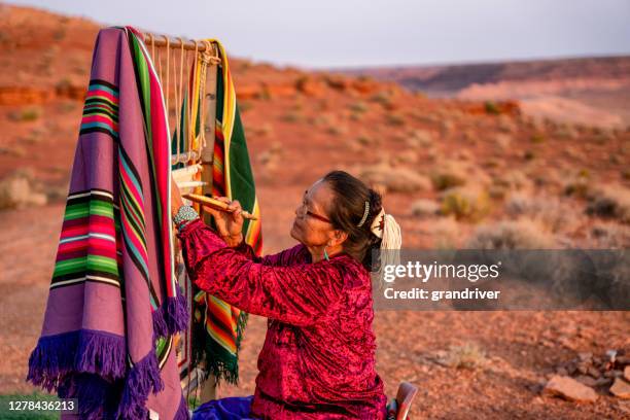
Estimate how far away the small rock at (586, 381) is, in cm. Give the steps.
Opposite edges: (576, 376), (595, 384)
Actual span ≈ 17.5 cm
Apparent span = sqrt((595 - 576)^2 + (384 - 376)^2) = 21 px
Focal length ≈ 600 px
Depth = focal length * actual span / apparent span = 600 * 17.5 / 21 = 500.0 cm
